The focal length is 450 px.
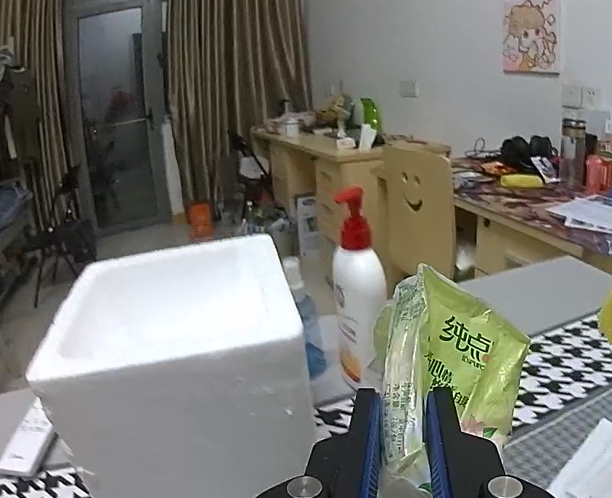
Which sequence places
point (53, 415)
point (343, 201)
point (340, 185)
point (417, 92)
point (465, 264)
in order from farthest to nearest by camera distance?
1. point (417, 92)
2. point (340, 185)
3. point (465, 264)
4. point (343, 201)
5. point (53, 415)

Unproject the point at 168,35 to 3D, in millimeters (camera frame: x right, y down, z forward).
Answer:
(-1201, -1734, 3282)

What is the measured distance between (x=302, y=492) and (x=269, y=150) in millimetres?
3213

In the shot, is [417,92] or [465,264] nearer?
[465,264]

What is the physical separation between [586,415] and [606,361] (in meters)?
0.106

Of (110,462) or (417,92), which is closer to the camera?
(110,462)

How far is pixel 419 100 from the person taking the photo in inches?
86.90

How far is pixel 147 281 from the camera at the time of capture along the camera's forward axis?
0.377m

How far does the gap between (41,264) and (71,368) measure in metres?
2.947

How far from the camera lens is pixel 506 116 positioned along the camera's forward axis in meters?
1.620

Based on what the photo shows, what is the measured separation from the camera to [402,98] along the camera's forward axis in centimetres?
235.9

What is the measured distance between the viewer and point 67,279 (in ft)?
9.365

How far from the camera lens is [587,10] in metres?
1.116

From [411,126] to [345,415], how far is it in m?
2.157

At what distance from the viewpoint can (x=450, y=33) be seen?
6.056ft

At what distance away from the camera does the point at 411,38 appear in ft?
7.089

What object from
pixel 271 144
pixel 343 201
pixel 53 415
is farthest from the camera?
pixel 271 144

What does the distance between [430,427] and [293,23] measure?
3980 mm

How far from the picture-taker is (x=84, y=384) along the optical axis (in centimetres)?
22.3

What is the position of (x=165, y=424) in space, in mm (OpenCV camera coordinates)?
(-87, 99, 242)

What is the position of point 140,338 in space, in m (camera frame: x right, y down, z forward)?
(-0.152, 0.076, 0.379)

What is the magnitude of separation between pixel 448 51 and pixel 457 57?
0.076 metres
